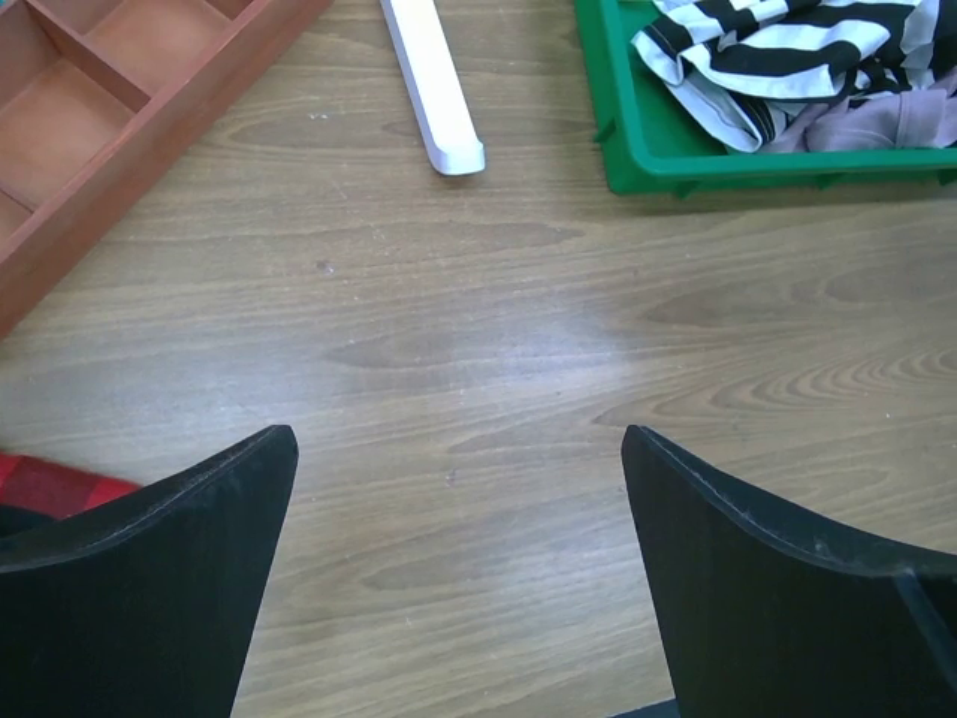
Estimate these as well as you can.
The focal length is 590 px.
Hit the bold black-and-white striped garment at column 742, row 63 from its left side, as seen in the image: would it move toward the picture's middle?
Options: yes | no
no
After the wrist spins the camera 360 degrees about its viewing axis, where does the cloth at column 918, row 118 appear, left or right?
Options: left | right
right
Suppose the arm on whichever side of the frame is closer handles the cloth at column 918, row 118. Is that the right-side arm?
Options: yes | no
yes
